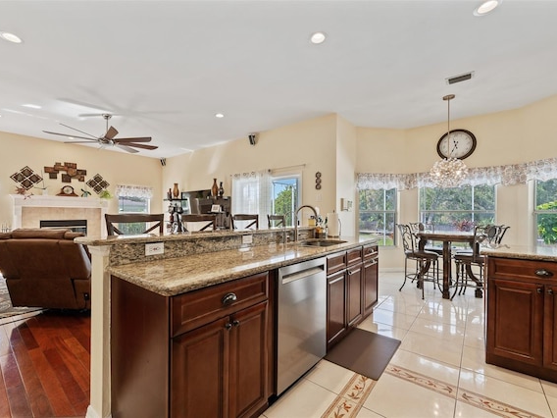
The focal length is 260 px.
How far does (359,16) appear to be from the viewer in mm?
2266

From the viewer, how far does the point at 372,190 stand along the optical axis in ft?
18.0

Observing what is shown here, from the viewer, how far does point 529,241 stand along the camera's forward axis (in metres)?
4.34

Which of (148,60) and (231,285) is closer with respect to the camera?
(231,285)

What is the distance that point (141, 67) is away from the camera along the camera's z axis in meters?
2.97

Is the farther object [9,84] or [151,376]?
[9,84]

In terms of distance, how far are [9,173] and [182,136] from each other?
149 inches

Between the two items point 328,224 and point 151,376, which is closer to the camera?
point 151,376

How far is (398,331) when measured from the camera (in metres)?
2.83

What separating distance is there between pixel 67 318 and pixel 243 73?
3.59 m

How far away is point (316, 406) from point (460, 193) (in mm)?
4838

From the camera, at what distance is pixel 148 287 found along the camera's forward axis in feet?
3.81

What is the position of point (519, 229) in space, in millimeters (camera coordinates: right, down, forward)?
(3917, 326, 4418)

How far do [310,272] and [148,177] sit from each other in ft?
23.3

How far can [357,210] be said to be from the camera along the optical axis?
538 cm

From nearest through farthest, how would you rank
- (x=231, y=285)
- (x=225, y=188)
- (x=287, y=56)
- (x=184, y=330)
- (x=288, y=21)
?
(x=184, y=330) < (x=231, y=285) < (x=288, y=21) < (x=287, y=56) < (x=225, y=188)

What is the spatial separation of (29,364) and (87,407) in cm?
90

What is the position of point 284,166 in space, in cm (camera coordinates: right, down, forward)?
(11, -85, 515)

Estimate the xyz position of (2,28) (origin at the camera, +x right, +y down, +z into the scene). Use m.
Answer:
(-2.54, -1.66, 2.28)

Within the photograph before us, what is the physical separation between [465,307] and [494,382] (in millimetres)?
1764

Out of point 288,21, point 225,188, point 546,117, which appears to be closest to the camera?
point 288,21

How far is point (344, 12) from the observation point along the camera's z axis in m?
2.22

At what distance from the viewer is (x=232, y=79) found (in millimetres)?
3322
